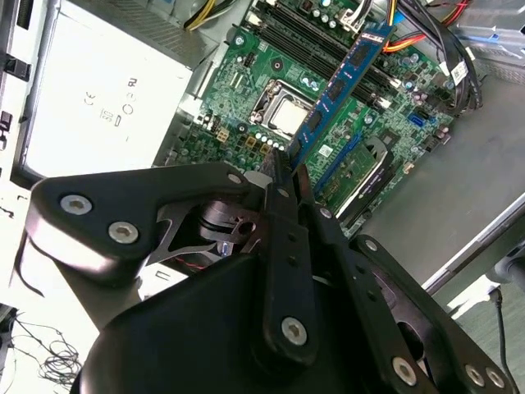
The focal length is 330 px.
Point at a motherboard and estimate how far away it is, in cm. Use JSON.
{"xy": [289, 47], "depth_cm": 30.6}
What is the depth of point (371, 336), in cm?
7.3
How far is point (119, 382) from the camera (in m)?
0.050
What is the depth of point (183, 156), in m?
0.369
